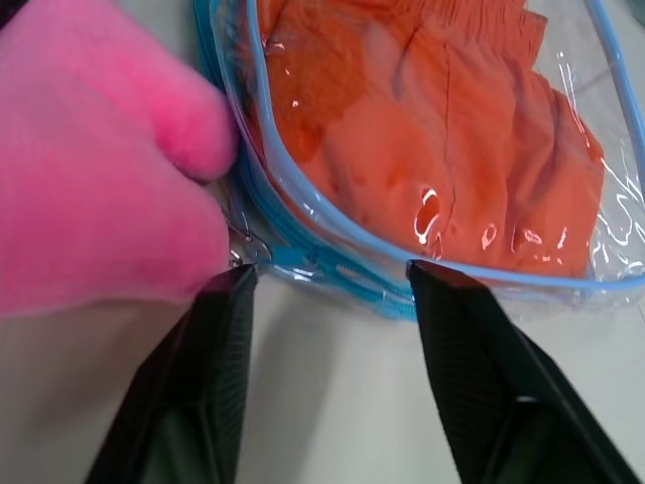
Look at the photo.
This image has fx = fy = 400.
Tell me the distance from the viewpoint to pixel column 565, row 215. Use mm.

roughly 149 mm

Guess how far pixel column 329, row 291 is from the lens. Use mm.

roughly 137 mm

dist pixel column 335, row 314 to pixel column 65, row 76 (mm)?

roughly 100 mm

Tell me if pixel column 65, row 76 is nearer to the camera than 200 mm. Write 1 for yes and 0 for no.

1

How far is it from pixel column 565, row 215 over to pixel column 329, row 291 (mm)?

roughly 95 mm

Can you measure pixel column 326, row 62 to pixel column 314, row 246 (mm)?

roughly 58 mm

